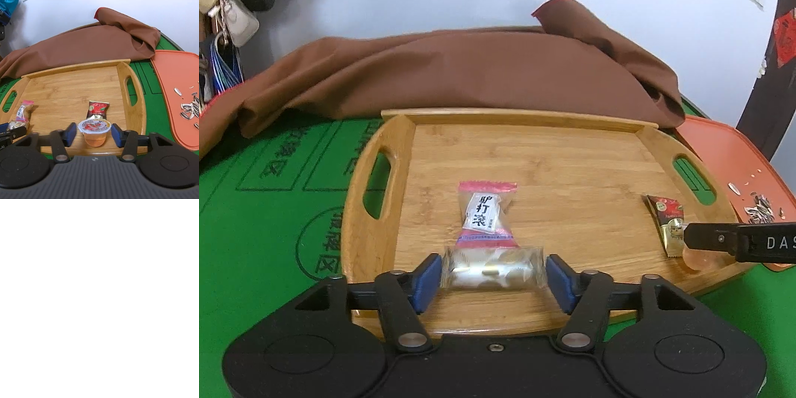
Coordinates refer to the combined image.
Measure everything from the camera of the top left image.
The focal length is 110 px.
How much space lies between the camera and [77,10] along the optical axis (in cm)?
60.9

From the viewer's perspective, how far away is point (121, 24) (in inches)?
15.65

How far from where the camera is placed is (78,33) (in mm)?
388

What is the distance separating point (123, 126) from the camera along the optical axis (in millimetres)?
195

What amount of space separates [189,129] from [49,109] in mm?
306

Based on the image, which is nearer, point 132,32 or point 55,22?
point 132,32

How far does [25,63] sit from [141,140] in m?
0.450

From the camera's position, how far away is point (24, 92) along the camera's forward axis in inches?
11.95

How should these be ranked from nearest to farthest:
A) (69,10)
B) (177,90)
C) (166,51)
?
(177,90)
(166,51)
(69,10)

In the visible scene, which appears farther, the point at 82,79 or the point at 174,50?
the point at 174,50

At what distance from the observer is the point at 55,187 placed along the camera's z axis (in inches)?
1.35

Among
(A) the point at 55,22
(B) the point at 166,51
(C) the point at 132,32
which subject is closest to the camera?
(B) the point at 166,51

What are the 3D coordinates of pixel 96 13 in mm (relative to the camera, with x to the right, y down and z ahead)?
(-14, -460, 491)

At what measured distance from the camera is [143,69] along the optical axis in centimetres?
31.4

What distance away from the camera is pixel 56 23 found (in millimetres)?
677

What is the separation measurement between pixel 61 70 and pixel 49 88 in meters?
0.071

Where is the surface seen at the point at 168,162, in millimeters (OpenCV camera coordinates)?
(38, 34, 47)

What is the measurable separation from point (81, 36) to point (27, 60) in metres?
0.230

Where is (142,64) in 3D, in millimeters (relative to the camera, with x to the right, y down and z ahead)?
(136, -108, 328)

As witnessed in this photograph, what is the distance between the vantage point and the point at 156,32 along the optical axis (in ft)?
1.136

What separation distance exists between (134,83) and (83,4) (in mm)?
733

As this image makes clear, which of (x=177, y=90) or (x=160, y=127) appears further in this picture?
(x=177, y=90)

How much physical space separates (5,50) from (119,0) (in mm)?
1173
